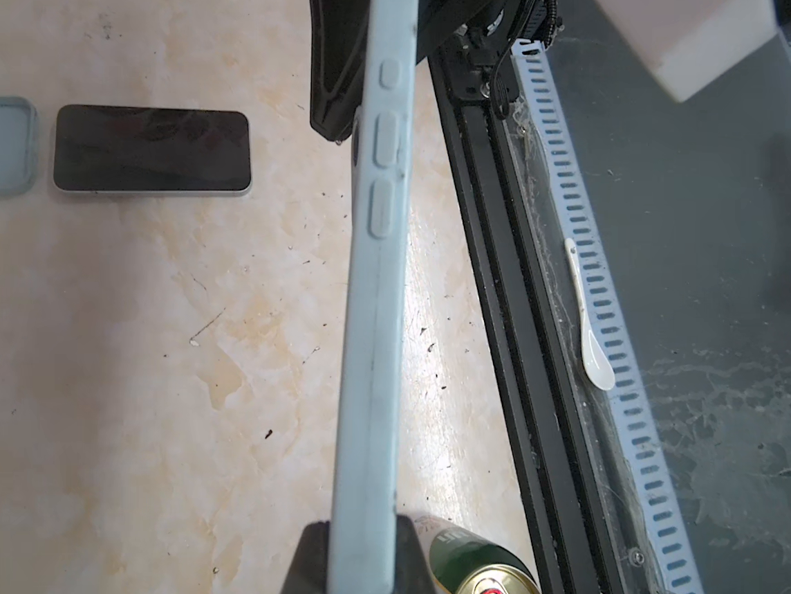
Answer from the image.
[request] How broad is the bare dark phone at pixel (123, 149) (millimeters)? Format: JSON
[reply] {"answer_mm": 69}
[request] Along its longest axis, how long is the bare dark phone at pixel (123, 149) (millimeters)? Format: JSON
[reply] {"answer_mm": 147}
